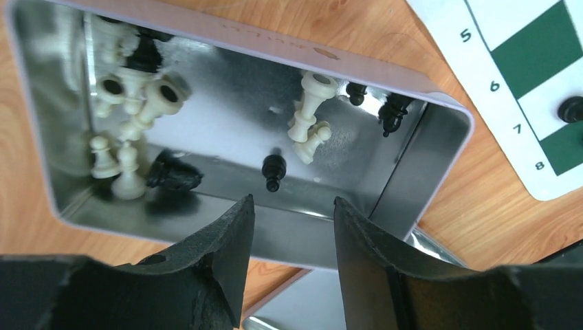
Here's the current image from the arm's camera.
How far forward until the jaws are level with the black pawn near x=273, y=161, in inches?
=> 1.7 in
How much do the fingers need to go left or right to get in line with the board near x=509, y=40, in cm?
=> right 11.4 cm
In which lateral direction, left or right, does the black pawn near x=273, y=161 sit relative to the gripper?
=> left
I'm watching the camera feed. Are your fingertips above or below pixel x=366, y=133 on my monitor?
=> below
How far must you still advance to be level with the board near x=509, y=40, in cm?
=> 7.0 cm
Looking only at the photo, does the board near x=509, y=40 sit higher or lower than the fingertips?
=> higher
